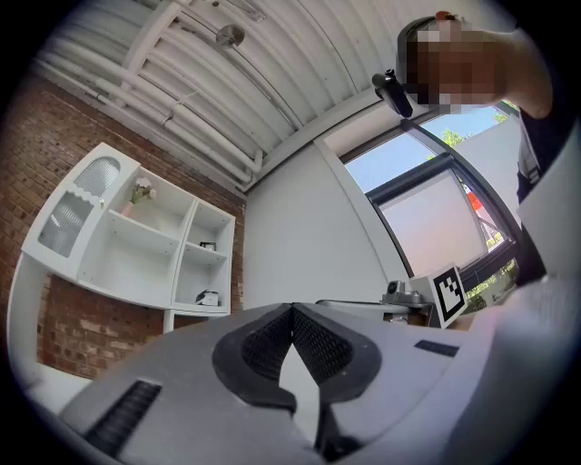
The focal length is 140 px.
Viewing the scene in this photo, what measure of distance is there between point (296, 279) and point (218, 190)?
1.362 m

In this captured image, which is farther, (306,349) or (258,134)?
(258,134)

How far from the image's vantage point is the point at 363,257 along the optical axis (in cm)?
70.3

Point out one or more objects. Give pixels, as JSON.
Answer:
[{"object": "white wall shelf", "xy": [137, 250]}]

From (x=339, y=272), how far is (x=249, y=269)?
33.05 inches

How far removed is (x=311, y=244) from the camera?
940 millimetres

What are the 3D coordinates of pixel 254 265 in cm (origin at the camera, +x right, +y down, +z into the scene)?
(-33.6, 30.9, 120.8)

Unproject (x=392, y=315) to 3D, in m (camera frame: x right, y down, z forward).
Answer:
(0.112, 0.093, 0.117)

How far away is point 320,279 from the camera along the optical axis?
804 millimetres

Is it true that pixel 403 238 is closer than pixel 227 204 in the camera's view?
Yes

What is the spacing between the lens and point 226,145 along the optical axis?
1132 millimetres

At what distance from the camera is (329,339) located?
2.49 inches

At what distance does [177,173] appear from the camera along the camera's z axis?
107.9 cm

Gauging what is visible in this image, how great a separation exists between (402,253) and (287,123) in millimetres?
1822

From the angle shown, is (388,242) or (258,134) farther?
(258,134)

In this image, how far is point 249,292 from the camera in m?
1.120

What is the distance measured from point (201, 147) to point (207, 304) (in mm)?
1366

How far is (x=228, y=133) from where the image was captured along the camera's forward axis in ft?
4.500
